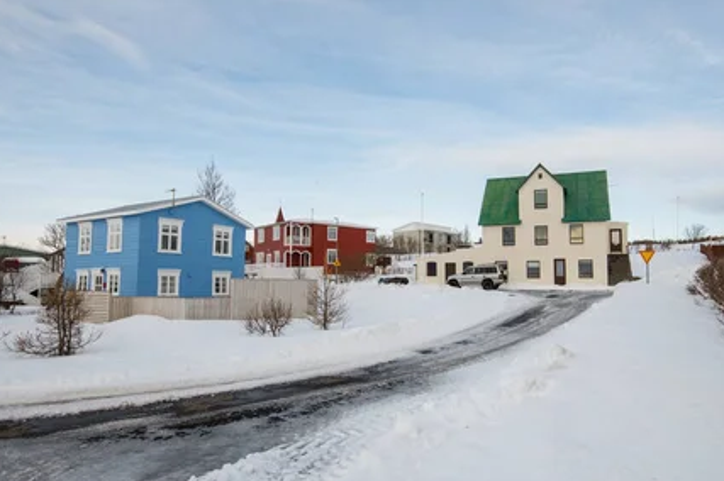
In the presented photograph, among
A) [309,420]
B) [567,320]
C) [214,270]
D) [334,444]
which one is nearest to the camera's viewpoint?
[334,444]

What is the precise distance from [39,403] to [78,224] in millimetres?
28106

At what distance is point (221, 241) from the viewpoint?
33.7 metres

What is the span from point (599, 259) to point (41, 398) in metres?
38.7

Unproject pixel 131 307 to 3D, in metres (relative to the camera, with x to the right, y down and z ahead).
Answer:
(-10.71, 3.14, 23.71)

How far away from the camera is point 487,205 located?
44583 mm

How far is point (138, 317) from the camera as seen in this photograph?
20653mm

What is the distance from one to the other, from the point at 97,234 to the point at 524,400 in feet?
103

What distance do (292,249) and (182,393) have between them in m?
50.3

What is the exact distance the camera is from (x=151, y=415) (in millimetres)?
8284

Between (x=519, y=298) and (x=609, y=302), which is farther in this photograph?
(x=519, y=298)

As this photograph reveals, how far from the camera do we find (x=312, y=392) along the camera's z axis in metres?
9.63

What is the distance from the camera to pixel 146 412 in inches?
335

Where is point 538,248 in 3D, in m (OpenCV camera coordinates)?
(15.38, 0.67, 41.07)

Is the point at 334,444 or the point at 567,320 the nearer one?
the point at 334,444

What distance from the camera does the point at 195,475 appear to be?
565cm

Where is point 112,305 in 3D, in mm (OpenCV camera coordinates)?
(-11322, 2997, 23259)

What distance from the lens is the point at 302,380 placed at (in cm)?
1081

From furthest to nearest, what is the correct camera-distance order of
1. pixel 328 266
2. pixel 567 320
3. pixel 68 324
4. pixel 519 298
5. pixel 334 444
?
pixel 328 266 → pixel 519 298 → pixel 567 320 → pixel 68 324 → pixel 334 444

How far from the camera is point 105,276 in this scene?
102 ft

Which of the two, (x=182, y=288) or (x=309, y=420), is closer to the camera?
(x=309, y=420)

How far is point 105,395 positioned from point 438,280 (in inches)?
1429

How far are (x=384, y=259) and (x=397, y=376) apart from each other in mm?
52731
